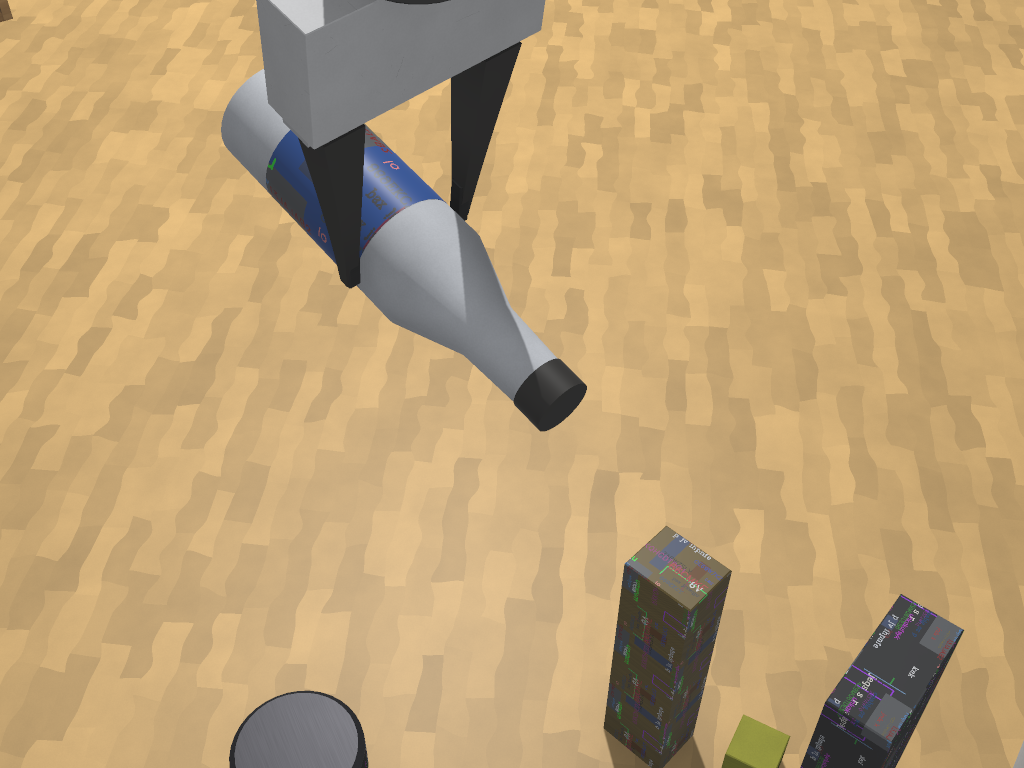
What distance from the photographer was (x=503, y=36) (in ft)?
1.552

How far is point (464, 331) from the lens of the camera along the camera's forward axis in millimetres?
534

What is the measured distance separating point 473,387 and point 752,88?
1.972ft

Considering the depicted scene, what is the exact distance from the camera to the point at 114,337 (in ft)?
3.447

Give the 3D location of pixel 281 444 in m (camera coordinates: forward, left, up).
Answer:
(0.959, 0.191, -0.050)

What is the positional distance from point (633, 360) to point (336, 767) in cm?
46.4

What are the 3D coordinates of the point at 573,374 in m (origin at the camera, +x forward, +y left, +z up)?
(0.525, -0.028, 0.004)

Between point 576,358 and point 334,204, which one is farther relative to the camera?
point 576,358

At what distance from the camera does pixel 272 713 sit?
744 millimetres

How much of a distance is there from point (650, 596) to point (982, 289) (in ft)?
2.073

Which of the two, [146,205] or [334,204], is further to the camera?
[146,205]

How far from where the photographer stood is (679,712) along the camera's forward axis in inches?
28.20

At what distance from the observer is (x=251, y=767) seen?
717 mm

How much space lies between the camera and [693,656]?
67.5 cm

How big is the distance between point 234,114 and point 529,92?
0.823m

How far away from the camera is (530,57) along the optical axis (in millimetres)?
1422

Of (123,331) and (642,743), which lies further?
(123,331)

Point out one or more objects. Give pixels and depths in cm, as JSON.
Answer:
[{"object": "bottle", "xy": [410, 258], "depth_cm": 53.3}]
